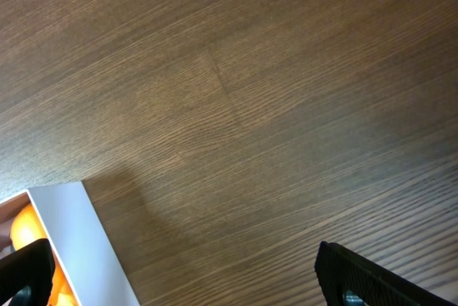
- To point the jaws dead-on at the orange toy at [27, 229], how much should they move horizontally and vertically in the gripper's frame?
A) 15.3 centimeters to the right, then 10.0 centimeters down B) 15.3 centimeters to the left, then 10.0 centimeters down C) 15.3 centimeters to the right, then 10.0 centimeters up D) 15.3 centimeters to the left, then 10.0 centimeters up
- B)
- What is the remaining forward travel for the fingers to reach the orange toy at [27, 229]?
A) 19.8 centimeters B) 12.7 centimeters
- B)
